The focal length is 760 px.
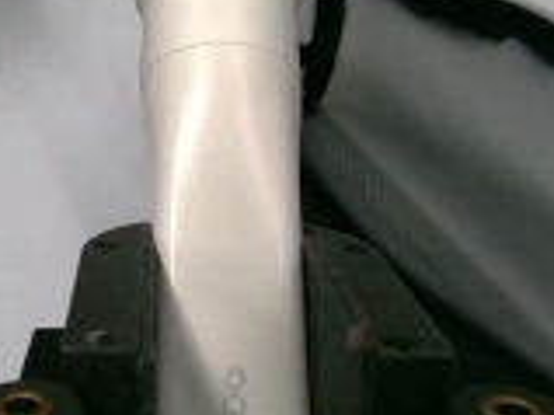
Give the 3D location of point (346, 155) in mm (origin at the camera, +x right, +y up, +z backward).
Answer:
(22, 17, -265)

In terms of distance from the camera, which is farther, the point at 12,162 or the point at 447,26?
the point at 12,162

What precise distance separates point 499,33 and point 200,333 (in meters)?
0.141

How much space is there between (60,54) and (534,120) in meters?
0.174

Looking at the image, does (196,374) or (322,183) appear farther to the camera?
(322,183)

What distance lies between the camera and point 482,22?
0.204 meters

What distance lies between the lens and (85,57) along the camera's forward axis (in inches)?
11.38

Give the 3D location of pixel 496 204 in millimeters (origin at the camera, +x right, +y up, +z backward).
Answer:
(64, 1, -240)

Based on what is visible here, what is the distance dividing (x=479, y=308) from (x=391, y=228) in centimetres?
3.6

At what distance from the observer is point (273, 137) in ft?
0.337

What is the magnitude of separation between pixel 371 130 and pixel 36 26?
14.1 cm

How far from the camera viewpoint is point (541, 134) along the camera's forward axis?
8.40 inches

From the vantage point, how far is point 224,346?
0.294 ft

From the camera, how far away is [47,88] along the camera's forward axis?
279mm

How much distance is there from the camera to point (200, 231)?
0.095 metres

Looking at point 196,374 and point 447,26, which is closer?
point 196,374

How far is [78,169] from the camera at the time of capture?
10.17 inches

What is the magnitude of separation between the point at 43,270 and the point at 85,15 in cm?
12.0

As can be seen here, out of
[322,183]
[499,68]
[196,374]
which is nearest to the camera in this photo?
[196,374]

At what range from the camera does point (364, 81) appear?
25.7 cm

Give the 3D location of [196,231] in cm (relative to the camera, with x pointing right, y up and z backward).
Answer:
(-1.0, -0.3, -9.5)

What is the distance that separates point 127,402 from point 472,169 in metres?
0.188

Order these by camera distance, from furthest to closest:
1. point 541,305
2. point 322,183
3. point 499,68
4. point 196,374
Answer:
point 322,183 → point 541,305 → point 499,68 → point 196,374
